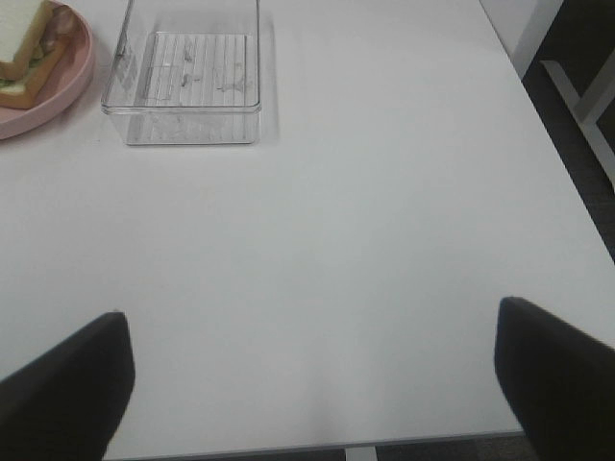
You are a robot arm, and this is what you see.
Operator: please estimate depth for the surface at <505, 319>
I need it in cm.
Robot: 11.5 cm.
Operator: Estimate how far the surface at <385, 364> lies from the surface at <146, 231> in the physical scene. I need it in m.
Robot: 0.210 m.
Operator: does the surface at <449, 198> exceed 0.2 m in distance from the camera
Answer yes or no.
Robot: Yes.
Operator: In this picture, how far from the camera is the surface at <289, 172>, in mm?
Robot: 428 mm.
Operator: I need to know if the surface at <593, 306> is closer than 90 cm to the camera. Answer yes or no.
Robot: Yes.
